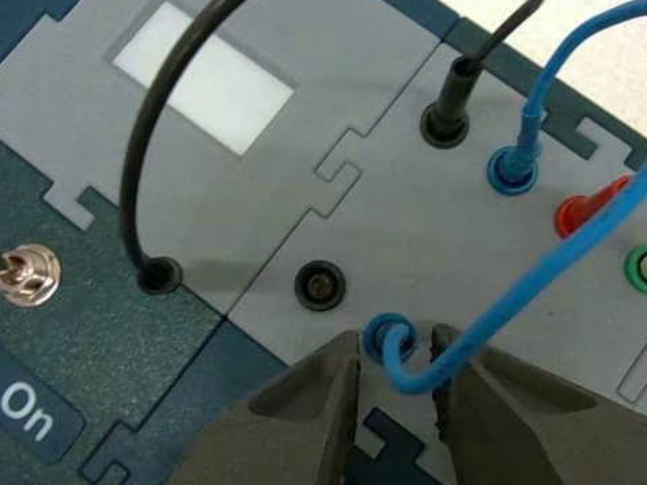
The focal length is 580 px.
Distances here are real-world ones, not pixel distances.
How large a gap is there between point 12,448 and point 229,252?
0.246 feet

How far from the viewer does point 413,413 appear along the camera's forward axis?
0.148m

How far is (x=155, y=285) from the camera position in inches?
4.61

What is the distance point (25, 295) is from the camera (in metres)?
0.160

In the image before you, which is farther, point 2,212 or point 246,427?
point 2,212

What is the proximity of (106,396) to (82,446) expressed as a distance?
0.046 ft

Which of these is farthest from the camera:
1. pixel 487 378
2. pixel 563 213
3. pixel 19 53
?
pixel 19 53

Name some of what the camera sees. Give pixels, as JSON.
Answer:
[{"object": "blue wire", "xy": [630, 200]}]

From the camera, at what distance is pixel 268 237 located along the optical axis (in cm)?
15.9

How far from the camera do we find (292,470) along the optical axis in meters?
0.073

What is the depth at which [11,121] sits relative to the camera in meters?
0.170

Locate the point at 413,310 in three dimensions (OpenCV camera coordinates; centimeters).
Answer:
(2.4, 1.8, 15.3)

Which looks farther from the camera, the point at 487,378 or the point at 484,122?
the point at 484,122

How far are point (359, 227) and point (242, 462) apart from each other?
9.1 cm

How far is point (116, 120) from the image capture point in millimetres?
168

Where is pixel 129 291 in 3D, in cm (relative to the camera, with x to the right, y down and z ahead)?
(-5.2, 1.3, 15.9)

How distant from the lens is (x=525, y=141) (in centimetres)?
13.4

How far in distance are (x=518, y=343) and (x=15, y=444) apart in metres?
0.134
